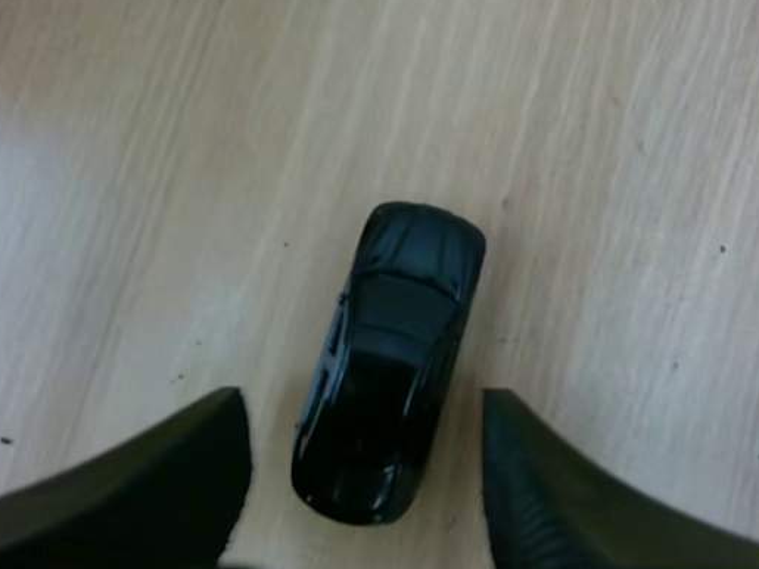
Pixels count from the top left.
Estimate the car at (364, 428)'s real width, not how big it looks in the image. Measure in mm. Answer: 27 mm
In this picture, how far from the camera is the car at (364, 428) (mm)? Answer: 113 mm
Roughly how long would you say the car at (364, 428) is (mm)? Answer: 68 mm
